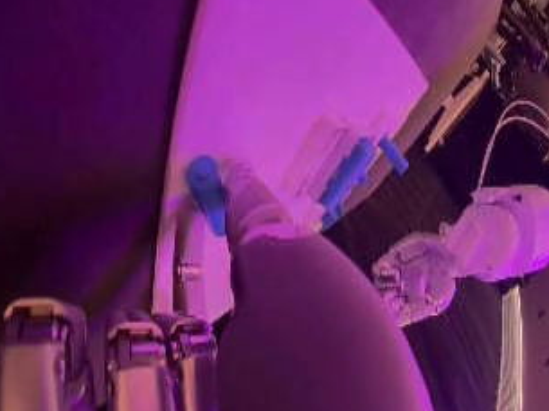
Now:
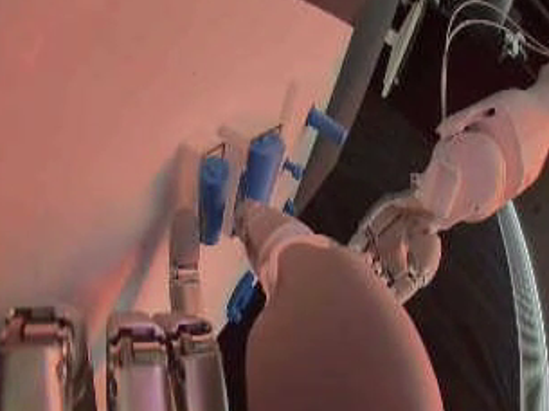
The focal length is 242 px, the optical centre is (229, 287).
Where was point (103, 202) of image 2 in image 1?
[279, 122]
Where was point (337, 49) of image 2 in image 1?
[411, 97]
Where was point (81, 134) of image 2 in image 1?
[299, 69]
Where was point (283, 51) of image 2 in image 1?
[387, 85]
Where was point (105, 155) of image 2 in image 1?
[297, 92]
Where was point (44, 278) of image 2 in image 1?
[227, 146]
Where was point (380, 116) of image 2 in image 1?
[418, 170]
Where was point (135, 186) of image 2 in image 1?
[294, 125]
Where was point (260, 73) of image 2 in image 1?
[371, 93]
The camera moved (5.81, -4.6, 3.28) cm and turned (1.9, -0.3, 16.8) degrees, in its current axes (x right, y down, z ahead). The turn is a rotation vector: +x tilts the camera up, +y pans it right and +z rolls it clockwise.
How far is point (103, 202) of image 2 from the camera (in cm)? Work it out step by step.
Same point in image 1: (279, 122)
Lens distortion: too large to triangulate
Depth ≈ 8.9 cm
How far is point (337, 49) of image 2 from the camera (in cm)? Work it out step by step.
Same point in image 1: (411, 97)
Lens distortion: too large to triangulate
Depth ≈ 20.4 cm
